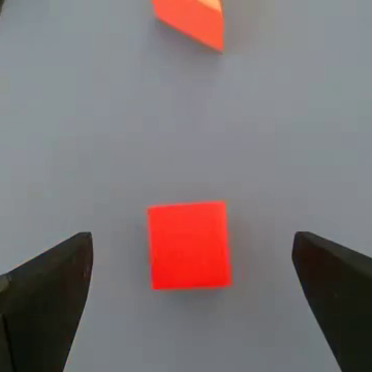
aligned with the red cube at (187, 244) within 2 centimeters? Yep.
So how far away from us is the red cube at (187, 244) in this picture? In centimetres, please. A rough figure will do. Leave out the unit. 13
